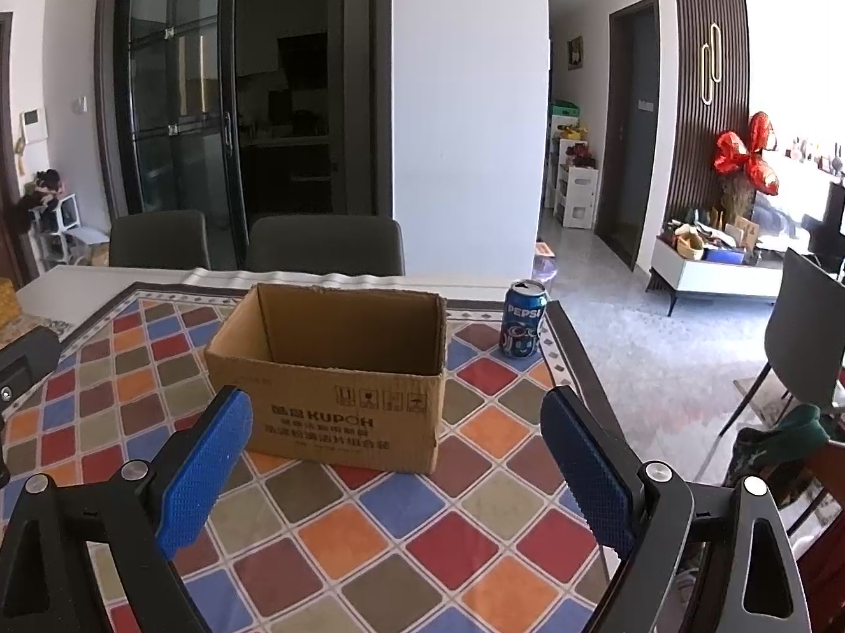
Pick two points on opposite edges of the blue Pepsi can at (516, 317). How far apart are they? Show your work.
True size ≈ 5.7 cm
Edge pixels: (502, 314), (540, 323)
Apparent size = sqrt((540 - 502)^2 + (323 - 314)^2) = 39 px
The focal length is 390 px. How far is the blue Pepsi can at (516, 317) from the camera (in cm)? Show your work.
Distance from the camera = focal length * true size / apparent size = 390 * 5.7 / 39 = 57.0 cm
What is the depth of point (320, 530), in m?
0.321
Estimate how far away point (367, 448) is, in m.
0.371
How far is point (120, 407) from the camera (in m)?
0.444
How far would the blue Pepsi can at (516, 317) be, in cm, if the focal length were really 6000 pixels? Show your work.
Distance from the camera = focal length * true size / apparent size = 6000 * 5.7 / 39 = 876.9 cm
